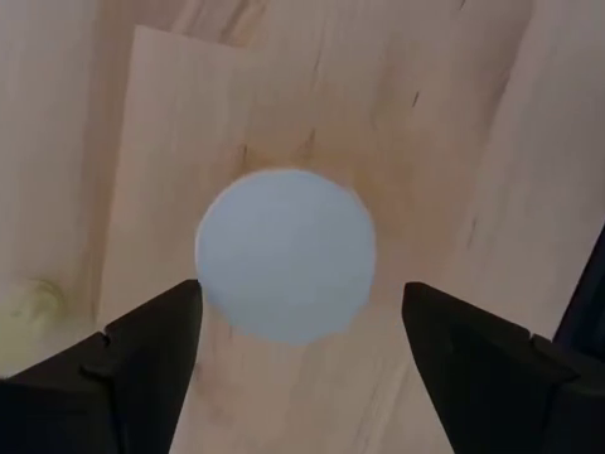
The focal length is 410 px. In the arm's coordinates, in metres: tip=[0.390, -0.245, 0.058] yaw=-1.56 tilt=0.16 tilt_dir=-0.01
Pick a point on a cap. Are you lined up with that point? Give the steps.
Cap: at (289, 256)
Where the gripper would land: (309, 302)
Error right in the picture ≈ -0.006 m
Error up in the picture ≈ 0.015 m
Picture right, in the arm's axes = (cos(yaw), sin(yaw)) = (cos(-1.56), sin(-1.56)) = (0.011, -1.000)
Picture up, in the arm's axes = (-sin(yaw), cos(yaw)) = (1.000, 0.011)
Move = error right × picture right + error up × picture up = -0.006 × (0.011, -1.000) + 0.015 × (1.000, 0.011) = (0.015, 0.006) m
Goal = tip + move = (0.390, -0.245) + (0.015, 0.006) = (0.405, -0.239) m
Distance to move = √(0.015² + 0.006²) = 0.016 m
Lined up (within 0.02 m)? 0.016 < 0.02, so yes
